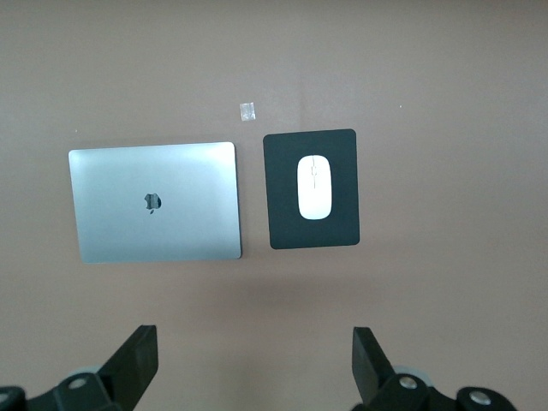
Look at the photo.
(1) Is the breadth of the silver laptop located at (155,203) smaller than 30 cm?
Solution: yes
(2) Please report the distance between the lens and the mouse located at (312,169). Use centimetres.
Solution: 58.7
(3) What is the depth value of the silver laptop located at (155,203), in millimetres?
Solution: 599
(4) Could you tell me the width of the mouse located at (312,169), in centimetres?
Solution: 5.9
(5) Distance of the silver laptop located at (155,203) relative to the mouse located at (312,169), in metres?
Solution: 0.290
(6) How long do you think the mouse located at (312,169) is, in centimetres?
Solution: 11.4
